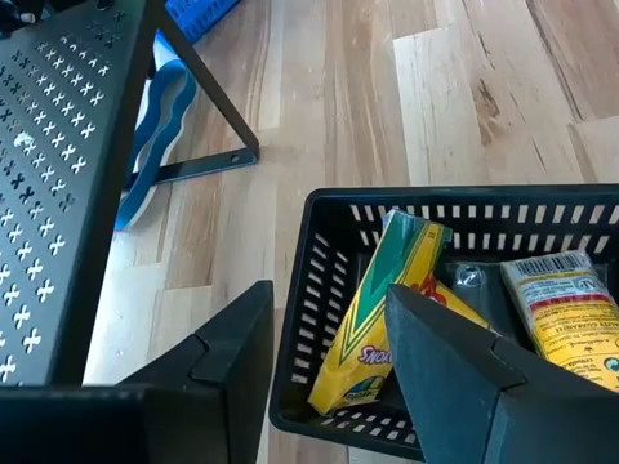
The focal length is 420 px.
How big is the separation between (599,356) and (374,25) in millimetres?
269

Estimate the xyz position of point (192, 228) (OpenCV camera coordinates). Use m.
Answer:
(-0.084, -0.002, 0.297)

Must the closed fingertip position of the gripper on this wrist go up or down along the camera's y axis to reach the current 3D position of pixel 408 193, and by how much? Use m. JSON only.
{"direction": "up", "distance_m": 0.037}

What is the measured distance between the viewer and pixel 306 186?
0.280 m

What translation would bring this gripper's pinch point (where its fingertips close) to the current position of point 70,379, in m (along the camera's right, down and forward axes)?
(-0.077, 0.024, 0.011)

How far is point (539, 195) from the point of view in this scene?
175 millimetres

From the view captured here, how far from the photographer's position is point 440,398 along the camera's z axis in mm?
77

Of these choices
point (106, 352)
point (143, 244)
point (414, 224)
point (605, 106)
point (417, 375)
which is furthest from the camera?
point (143, 244)

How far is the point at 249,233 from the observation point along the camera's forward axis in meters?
0.279

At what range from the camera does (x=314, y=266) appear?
0.206m

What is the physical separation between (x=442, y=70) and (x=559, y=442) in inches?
10.85

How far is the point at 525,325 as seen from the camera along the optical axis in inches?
7.14

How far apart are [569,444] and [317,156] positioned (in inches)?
9.97

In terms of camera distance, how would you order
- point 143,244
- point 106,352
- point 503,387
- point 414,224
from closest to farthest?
1. point 503,387
2. point 414,224
3. point 106,352
4. point 143,244

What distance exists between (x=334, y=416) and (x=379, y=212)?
98 mm

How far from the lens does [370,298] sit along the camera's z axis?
0.581ft

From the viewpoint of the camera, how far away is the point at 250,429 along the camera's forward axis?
0.077m

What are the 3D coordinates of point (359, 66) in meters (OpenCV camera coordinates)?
(0.036, -0.122, 0.308)

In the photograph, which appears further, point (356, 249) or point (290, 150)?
point (290, 150)

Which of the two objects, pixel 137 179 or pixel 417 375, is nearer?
pixel 417 375

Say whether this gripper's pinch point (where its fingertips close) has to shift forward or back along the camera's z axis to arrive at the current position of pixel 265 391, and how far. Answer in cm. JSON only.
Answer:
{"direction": "back", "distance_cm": 2.0}

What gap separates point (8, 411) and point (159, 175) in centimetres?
31.8

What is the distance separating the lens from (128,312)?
0.285 metres

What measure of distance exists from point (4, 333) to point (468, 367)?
135 millimetres

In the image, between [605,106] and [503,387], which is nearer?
[503,387]

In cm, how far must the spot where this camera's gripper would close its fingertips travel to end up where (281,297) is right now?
14.6

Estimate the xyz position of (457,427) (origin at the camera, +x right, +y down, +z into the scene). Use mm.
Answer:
(25, 33, 71)
